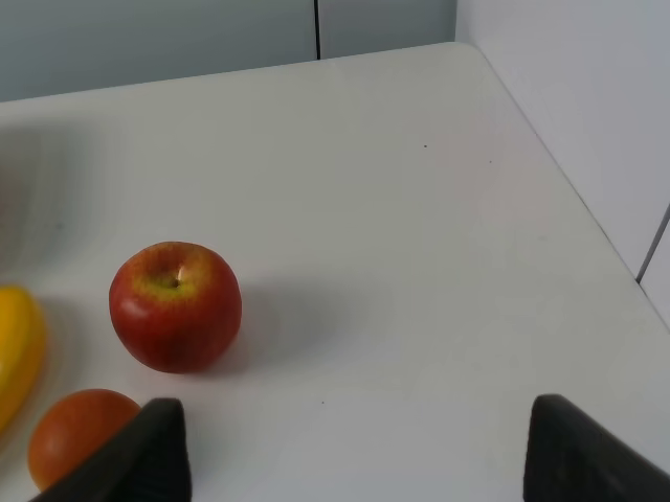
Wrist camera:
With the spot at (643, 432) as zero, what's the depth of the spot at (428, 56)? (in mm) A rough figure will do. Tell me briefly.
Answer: The spot at (428, 56) is farther from the camera than the spot at (643, 432) by 273mm.
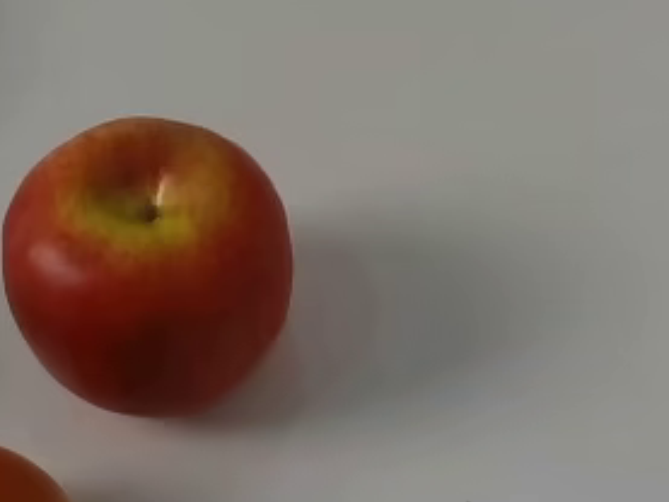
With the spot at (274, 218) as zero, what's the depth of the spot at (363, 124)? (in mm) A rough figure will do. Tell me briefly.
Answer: The spot at (363, 124) is farther from the camera than the spot at (274, 218) by 93mm.
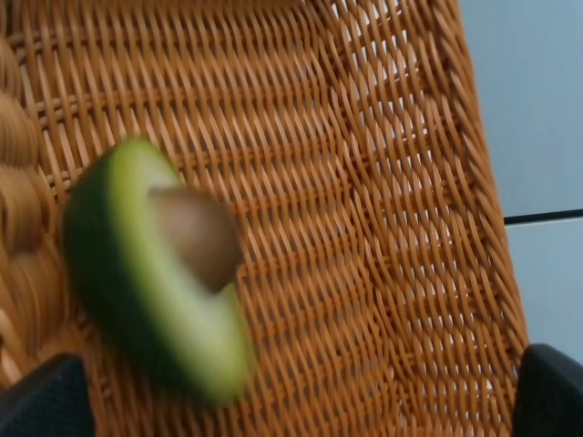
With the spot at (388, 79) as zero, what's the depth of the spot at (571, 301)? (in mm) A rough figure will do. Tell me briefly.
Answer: The spot at (571, 301) is farther from the camera than the spot at (388, 79) by 182mm.
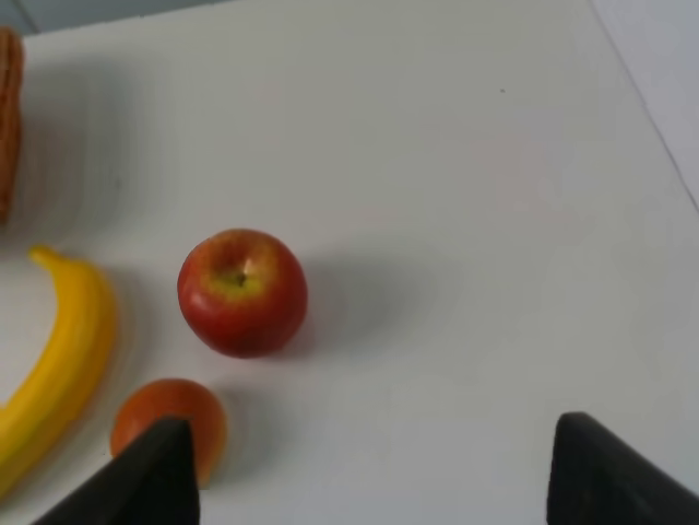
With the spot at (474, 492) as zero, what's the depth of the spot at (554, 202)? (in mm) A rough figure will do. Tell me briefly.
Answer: The spot at (554, 202) is farther from the camera than the spot at (474, 492) by 88mm.
